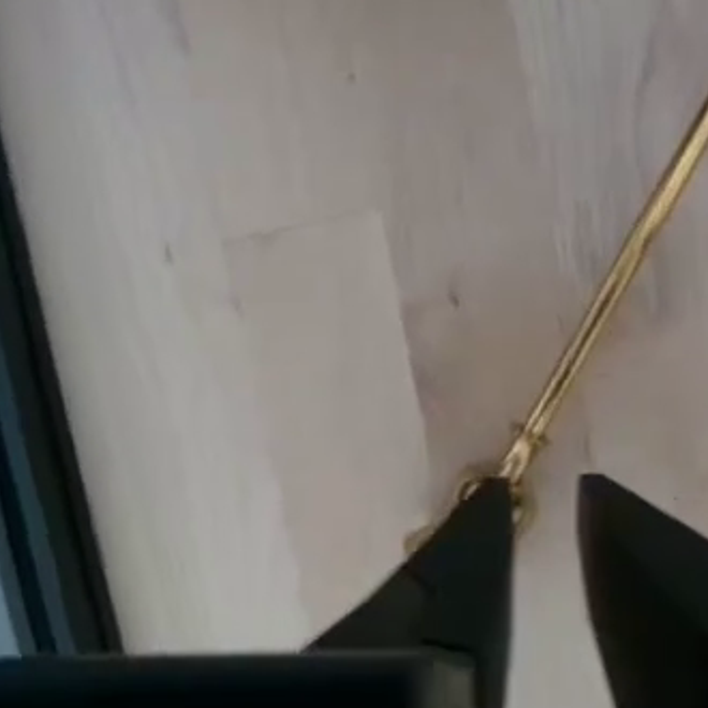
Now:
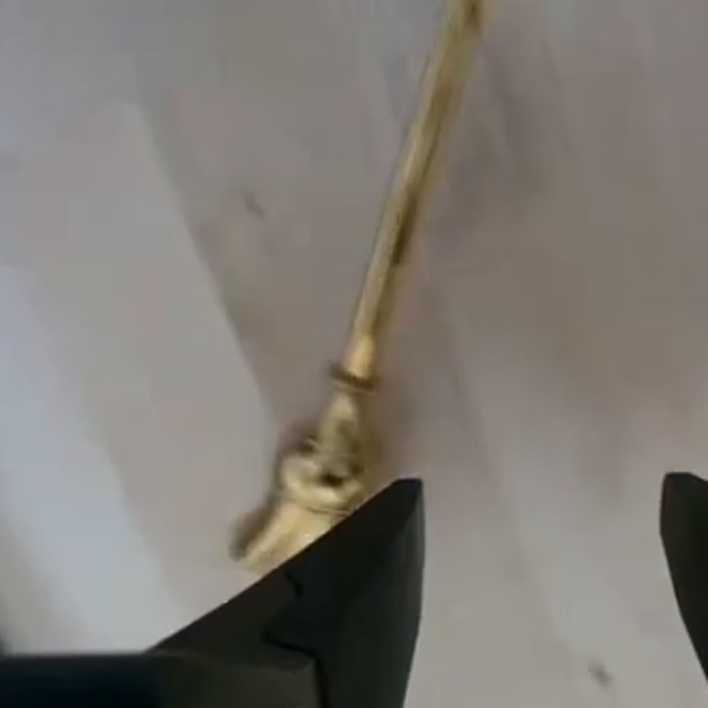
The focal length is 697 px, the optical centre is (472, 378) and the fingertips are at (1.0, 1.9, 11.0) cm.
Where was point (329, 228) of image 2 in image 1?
[517, 323]
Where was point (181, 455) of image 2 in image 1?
[350, 485]
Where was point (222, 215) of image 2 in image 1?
[425, 300]
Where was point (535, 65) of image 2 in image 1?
[686, 234]
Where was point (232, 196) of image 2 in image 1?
[439, 288]
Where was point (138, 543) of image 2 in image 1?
[287, 559]
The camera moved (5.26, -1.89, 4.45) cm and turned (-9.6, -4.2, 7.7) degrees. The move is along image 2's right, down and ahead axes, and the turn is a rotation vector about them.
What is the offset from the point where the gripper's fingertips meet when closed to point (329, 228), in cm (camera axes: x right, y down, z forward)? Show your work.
In image 1: (517, 323)
Lens distortion: small
Without the rotation = (517, 323) rotated by (9.6, 4.2, -7.7) degrees = (555, 193)
Shift in x = 555 - 329 = 226 px
Pixels from centre = 555 - 472 = 83 px
Depth = (focal length * move right - pixels from centre * move ahead) / shift = (697 * 5.26 - 83 * 4.45) / 226 = (3666.22 - 369.35) / 226 = 3296.87 / 226 = 14.6 cm
Right of the camera = (x - centre x) * depth / focal length = (329 - 472) * 14.6 / 697 = -3.0 cm
Down from the camera = (y - centre y) * depth / focal length = (228 - 378) * 14.6 / 697 = -3.1 cm
Offset = (right, down, depth) - fingertips = (-3.0, -3.1, 14.6) - (1.0, 1.9, 11.0) = (-4.0, -5.0, 3.6) cm
Is that point where the fingertips would close? no
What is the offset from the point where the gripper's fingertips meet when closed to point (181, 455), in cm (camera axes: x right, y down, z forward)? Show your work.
In image 1: (350, 485)
Lens distortion: small
Without the rotation = (350, 485) rotated by (9.6, 4.2, -7.7) degrees = (411, 379)
Shift in x = 411 - 181 = 230 px
Pixels from centre = 411 - 472 = -61 px
Depth = (focal length * move right - pixels from centre * move ahead) / shift = (697 * 5.26 - (-61) * 4.45) / 230 = (3666.22 - (-271.45)) / 230 = 3937.67 / 230 = 17.1 cm
Right of the camera = (x - centre x) * depth / focal length = (181 - 472) * 17.1 / 697 = -7.1 cm
Down from the camera = (y - centre y) * depth / focal length = (455 - 378) * 17.1 / 697 = 1.9 cm
Offset = (right, down, depth) - fingertips = (-7.1, 1.9, 17.1) - (1.0, 1.9, 11.0) = (-8.1, 0.0, 6.1) cm
Is that point where the fingertips would close? no
